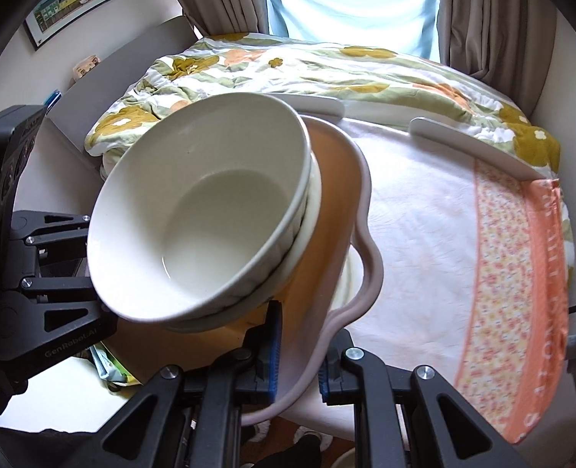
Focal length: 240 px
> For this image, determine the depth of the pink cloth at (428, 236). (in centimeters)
It's roughly 23.3 centimeters from the lens.
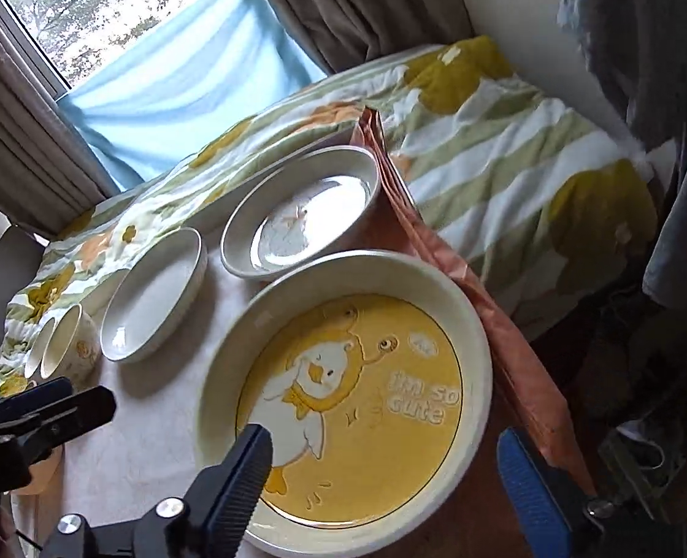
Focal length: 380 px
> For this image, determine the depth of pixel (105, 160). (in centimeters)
It's roughly 150.0 centimeters from the lens.
